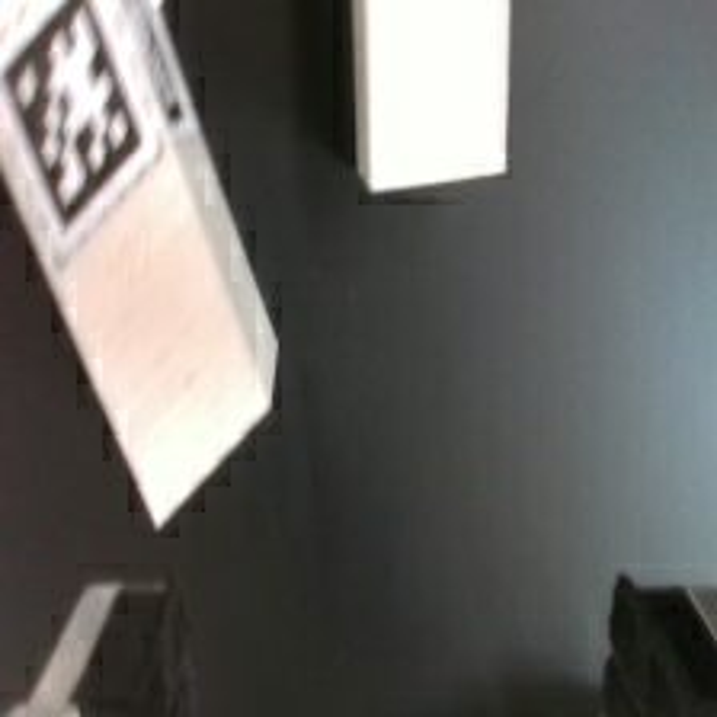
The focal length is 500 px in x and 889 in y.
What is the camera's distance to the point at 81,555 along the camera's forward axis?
0.146 meters

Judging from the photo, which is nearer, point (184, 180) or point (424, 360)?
point (184, 180)

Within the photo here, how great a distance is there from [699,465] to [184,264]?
16.1 centimetres

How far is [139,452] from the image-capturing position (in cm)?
11.2

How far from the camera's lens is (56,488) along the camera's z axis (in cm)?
14.2

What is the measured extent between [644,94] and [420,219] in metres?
0.067

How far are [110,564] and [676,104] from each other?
18.0 cm

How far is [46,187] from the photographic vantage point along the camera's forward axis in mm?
102

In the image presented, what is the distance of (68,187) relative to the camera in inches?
4.05

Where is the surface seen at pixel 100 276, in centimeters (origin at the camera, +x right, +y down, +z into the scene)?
(-5.5, -0.9, 10.6)

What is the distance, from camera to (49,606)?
0.147m

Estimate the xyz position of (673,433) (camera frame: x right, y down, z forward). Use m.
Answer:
(0.099, 0.015, 0.162)

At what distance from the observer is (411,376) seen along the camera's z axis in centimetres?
15.0

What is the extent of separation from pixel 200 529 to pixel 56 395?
0.044 metres

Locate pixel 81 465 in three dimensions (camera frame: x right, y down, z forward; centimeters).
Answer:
(-7.9, 1.8, 14.2)

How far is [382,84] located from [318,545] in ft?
0.270

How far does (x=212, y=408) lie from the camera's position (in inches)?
4.44

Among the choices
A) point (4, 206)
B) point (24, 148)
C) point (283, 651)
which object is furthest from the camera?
point (283, 651)

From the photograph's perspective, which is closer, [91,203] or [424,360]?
[91,203]

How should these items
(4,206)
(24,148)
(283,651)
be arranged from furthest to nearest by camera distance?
(283,651), (4,206), (24,148)

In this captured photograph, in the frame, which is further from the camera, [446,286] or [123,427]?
[446,286]

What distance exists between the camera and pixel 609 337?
15.5 cm
